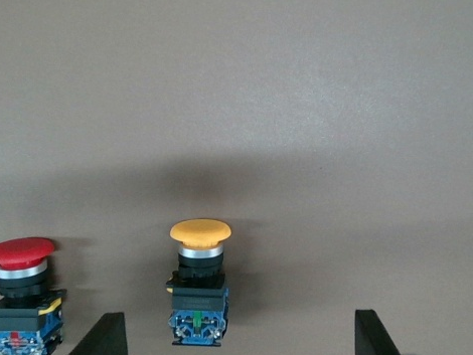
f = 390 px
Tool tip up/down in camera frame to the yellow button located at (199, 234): up
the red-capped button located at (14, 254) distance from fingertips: 16.8cm
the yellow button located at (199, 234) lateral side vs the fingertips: left
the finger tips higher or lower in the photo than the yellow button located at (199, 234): lower
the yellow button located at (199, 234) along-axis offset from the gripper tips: 8.5cm
